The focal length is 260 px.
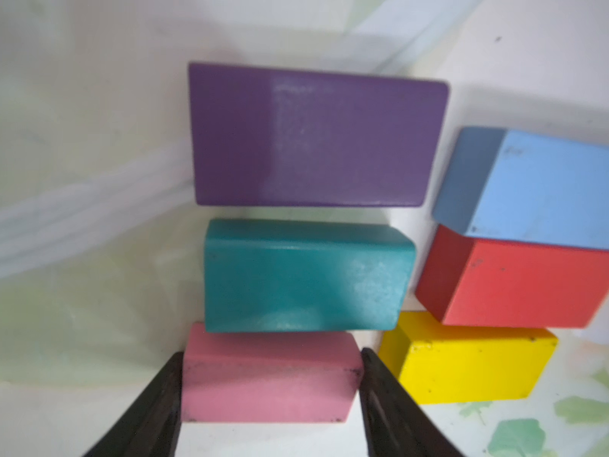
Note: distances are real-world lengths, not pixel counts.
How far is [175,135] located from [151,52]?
0.019 meters

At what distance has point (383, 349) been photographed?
0.107 m

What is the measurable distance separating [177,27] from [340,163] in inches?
1.99

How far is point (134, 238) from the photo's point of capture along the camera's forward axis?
0.240 feet

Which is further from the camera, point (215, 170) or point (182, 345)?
point (182, 345)

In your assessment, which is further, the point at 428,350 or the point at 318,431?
the point at 318,431

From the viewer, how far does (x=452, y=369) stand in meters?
0.103

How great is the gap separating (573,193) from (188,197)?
0.368ft

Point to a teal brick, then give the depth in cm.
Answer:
(304, 277), 7.3 cm

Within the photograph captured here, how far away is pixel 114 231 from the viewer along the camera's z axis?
71 mm

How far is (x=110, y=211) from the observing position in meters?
0.069

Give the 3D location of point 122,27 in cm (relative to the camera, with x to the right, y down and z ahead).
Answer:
(-4.3, -4.5, 5.5)

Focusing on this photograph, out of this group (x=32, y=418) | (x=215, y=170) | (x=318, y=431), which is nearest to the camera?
(x=215, y=170)

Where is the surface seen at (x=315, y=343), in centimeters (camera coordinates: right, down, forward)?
(0.3, 3.6, 8.7)

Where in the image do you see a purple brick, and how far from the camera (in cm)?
[315,134], 6.1 cm

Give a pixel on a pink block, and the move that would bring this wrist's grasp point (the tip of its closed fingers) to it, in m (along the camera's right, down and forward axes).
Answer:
(270, 379), offset (0.000, -0.003, -0.015)

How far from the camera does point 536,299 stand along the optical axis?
9.8cm

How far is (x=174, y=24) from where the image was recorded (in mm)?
58

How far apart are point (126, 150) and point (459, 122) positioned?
97 millimetres

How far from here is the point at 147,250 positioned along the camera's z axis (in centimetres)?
7.5
